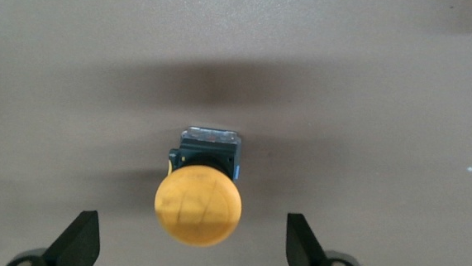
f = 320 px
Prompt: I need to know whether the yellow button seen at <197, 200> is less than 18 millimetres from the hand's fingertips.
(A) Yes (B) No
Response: B

